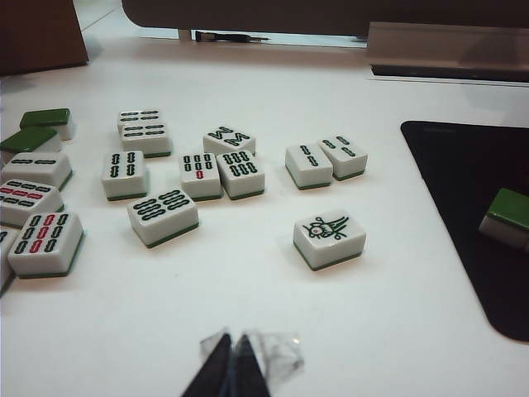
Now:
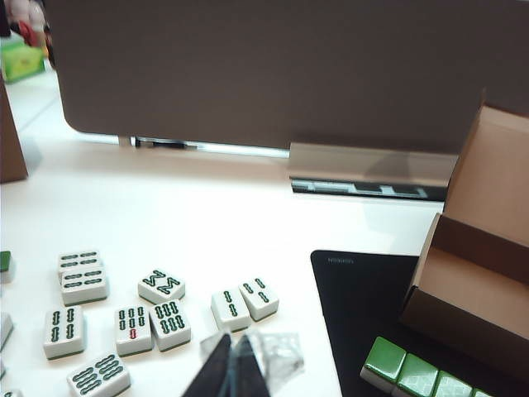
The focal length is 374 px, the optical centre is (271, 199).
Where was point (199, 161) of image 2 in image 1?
[264, 52]
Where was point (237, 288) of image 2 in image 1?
[316, 143]
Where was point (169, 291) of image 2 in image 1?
[237, 143]
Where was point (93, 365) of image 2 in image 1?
[156, 198]
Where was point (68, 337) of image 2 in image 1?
[128, 174]
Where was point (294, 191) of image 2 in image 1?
[375, 75]
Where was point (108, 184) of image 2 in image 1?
[169, 68]
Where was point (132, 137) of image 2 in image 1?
[192, 31]
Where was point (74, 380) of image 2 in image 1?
[135, 208]
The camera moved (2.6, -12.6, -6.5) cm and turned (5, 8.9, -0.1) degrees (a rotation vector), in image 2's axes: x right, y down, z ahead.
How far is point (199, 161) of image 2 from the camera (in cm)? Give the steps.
Match in image 1: (264, 52)
Lens distortion: small
Without the rotation = (264, 52) rotated by (-5, -8.9, 0.1) degrees = (207, 87)
Disparity in y = 87 - 161 = -74 px
Pixels from centre = 87 - 199 = -112 px
Depth = (focal length * move down - pixels from centre * move ahead) / disparity = (374 * (-12.6) - (-112) * (-6.5)) / (-74) = (-4712.4 - 728) / (-74) = -5440.4 / (-74) = 73.5 cm
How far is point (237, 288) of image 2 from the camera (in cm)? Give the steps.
Match in image 1: (316, 143)
Lens distortion: small
Without the rotation = (316, 143) rotated by (-5, -8.9, 0.1) degrees = (258, 176)
Disparity in y = 176 - 288 = -112 px
Pixels from centre = 176 - 199 = -23 px
Depth = (focal length * move down - pixels from centre * move ahead) / disparity = (374 * (-12.6) - (-23) * (-6.5)) / (-112) = (-4712.4 - 149.5) / (-112) = -4861.9 / (-112) = 43.4 cm
